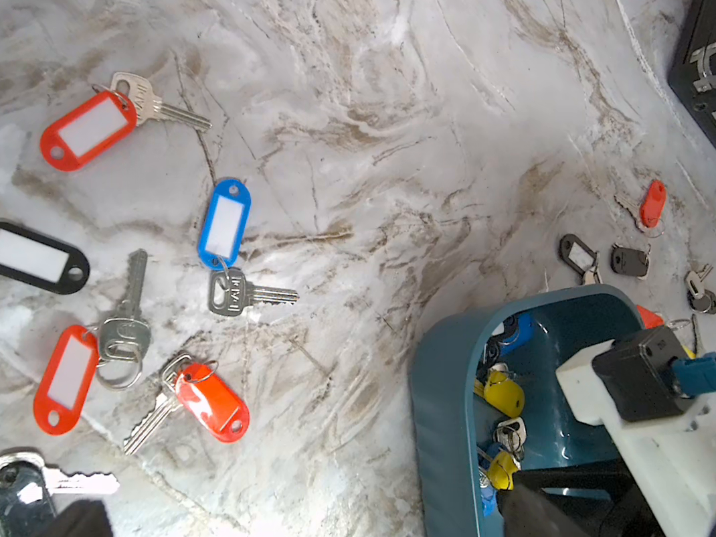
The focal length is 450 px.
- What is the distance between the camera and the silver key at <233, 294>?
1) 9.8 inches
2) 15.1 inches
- 1
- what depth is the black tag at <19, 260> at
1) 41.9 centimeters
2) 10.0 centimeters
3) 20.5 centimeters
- 3
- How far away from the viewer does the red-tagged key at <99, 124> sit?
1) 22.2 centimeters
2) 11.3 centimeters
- 1
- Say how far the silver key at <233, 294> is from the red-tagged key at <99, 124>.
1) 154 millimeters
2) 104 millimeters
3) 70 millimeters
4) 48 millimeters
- 2
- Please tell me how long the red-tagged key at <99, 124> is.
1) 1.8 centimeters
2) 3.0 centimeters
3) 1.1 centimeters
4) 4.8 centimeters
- 4
